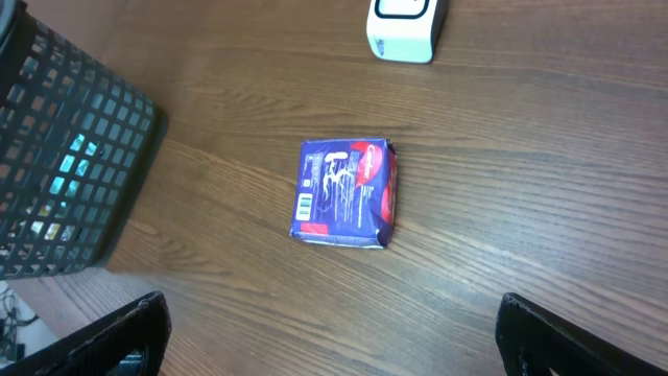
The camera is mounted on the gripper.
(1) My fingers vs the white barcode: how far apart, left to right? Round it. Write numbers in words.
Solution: left three centimetres
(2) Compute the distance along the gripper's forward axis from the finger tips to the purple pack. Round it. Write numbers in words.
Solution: thirty centimetres
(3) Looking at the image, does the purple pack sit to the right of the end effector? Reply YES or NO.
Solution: YES
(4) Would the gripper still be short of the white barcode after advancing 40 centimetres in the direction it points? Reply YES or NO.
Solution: NO
